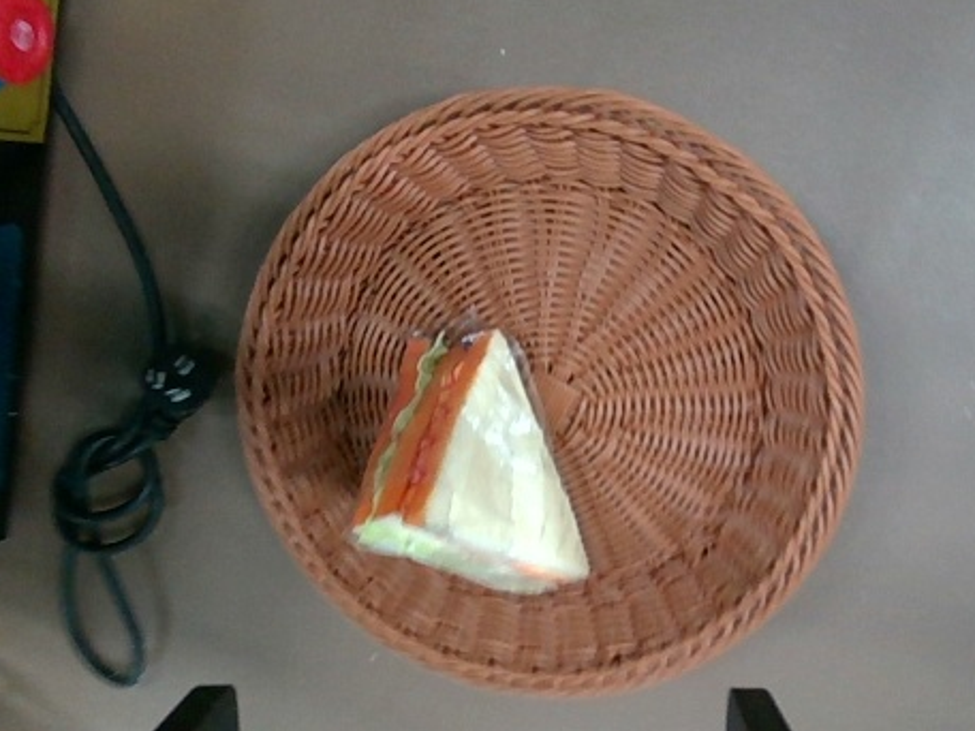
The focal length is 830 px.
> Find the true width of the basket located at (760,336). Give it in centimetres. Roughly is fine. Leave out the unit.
29
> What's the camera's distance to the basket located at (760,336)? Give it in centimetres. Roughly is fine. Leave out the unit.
40
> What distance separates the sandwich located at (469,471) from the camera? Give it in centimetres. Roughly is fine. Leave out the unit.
34
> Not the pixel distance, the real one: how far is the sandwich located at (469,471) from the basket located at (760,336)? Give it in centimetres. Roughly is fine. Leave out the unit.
16
